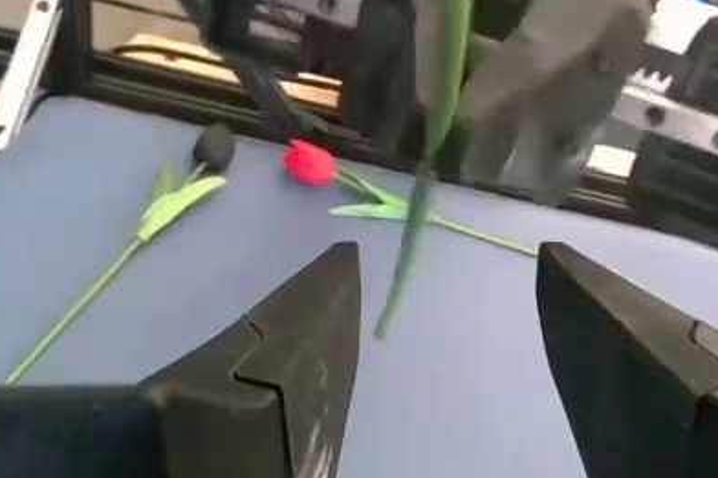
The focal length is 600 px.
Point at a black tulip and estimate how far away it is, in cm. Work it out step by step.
Position in the image: (213, 151)
Endpoints: (207, 171), (222, 125)
Size in the image = sqrt((222 - 207)^2 + (171 - 125)^2) = 48 px
Real size ≈ 4.7 cm
Distance = focal length * real size / size in the image = 600 * 4.7 / 48 = 58.8 cm
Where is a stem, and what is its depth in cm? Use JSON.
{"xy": [136, 246], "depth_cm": 45.0}
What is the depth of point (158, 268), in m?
0.440
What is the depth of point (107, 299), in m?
0.406
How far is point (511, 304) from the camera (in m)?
0.505
